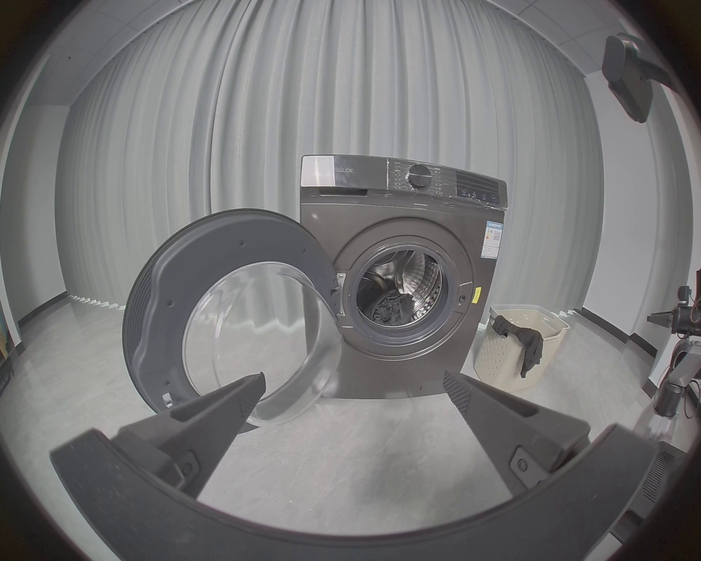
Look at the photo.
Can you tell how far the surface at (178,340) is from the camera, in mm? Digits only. 198
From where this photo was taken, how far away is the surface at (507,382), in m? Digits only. 0.625
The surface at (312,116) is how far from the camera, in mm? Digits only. 781
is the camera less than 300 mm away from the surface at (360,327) no
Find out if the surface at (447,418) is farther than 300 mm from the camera yes
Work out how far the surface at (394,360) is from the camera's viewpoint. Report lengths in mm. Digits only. 615
